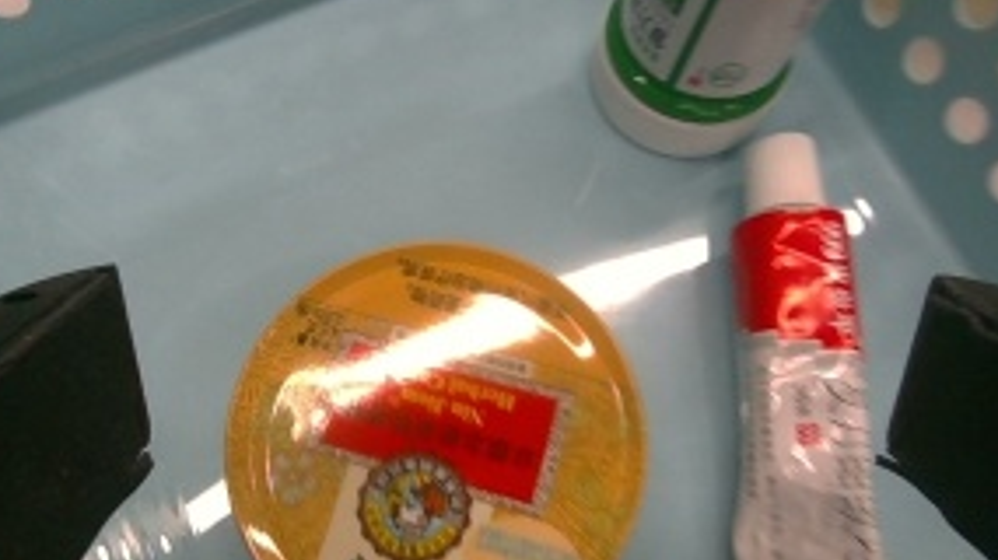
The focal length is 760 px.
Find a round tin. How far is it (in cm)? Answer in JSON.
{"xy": [435, 428], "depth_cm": 12.6}
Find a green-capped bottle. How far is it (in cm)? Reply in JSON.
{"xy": [716, 8], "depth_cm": 12.9}
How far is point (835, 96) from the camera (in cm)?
17.1
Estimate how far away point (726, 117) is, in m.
0.154
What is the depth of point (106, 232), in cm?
16.3
